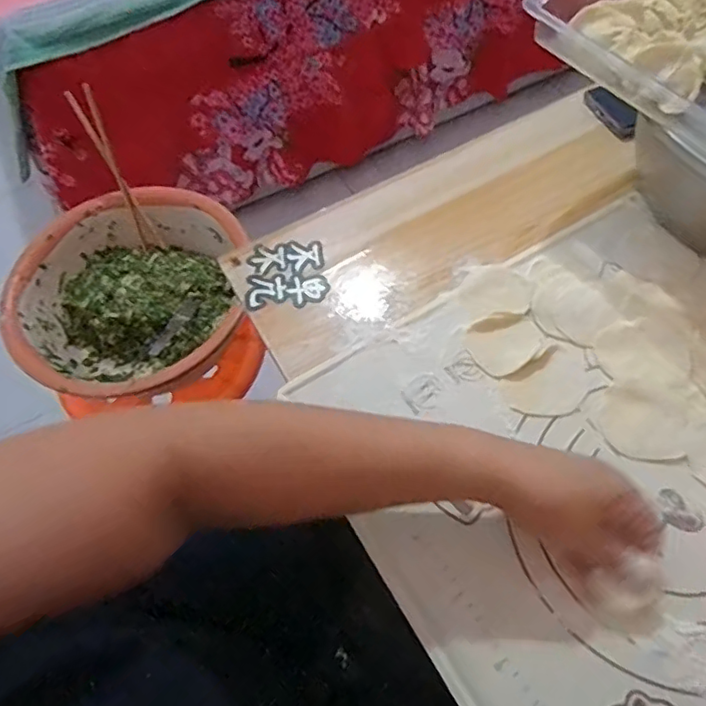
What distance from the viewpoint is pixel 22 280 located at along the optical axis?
2.365 feet

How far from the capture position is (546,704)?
1.184ft

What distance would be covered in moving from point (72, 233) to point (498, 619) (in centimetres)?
66.9

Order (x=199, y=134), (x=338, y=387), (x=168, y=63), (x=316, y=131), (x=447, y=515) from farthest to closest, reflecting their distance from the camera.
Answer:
(x=316, y=131) > (x=199, y=134) > (x=168, y=63) > (x=338, y=387) > (x=447, y=515)

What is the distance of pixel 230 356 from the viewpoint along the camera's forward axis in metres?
0.77

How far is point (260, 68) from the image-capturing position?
101.9 centimetres

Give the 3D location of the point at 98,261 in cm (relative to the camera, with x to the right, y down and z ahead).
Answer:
(-33.4, -12.1, 77.6)

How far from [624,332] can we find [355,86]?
862 mm

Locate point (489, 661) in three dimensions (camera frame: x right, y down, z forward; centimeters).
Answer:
(8.9, 20.1, 37.7)

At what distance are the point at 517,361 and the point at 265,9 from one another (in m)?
0.79

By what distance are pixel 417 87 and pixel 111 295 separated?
80.2 cm

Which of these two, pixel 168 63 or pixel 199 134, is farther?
pixel 199 134

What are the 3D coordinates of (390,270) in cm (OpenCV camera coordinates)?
(3.5, -7.7, 53.5)

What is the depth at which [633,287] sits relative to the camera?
49.9cm

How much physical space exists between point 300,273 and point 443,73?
0.88 meters

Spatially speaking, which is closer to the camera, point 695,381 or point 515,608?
point 515,608

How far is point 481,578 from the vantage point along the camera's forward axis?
0.40 m

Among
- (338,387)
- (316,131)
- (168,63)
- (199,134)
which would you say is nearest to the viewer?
(338,387)

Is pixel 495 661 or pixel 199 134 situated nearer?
pixel 495 661

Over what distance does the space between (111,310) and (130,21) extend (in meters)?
0.46

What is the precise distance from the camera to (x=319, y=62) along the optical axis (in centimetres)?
106.2

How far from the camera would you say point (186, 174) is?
1.11m

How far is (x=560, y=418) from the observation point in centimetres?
45.2
